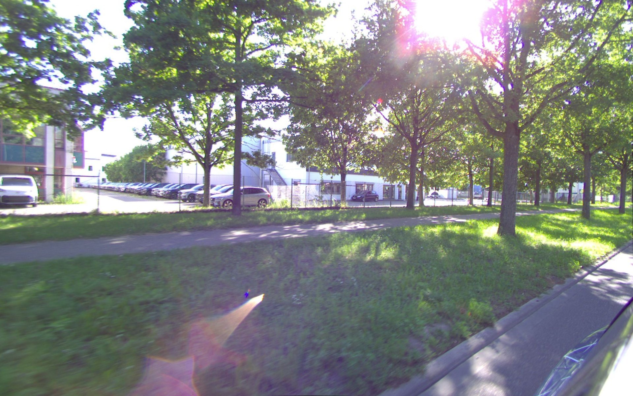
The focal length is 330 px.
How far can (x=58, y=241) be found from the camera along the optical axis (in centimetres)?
738

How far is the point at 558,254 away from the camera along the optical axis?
294 inches

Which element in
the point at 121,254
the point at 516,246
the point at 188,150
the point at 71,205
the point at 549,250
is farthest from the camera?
the point at 71,205

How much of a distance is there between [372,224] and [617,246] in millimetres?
7114

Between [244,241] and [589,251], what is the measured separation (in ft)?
26.6

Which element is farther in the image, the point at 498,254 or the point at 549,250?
the point at 549,250

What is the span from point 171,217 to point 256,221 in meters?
3.30

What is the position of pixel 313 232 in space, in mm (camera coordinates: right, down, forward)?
(23, 1112, 9979)

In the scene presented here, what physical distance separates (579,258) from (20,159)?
3084cm

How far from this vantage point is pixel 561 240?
10.1 meters

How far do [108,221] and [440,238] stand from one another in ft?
33.2

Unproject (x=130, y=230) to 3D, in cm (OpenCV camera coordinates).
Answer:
(-481, 93, 867)

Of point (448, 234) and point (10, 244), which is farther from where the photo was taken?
point (448, 234)

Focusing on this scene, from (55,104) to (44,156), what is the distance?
55.4ft

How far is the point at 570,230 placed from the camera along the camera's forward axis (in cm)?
1229

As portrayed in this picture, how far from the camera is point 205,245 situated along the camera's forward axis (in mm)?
7165

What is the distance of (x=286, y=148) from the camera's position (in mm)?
23010

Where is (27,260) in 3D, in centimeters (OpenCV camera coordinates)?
(-491, 110, 564)

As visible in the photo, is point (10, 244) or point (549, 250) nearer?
point (10, 244)

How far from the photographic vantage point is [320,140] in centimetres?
1923

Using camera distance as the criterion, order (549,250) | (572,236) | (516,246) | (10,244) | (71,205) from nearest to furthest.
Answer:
(10,244), (549,250), (516,246), (572,236), (71,205)

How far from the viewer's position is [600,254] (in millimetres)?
7952

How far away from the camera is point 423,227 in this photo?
11625 millimetres
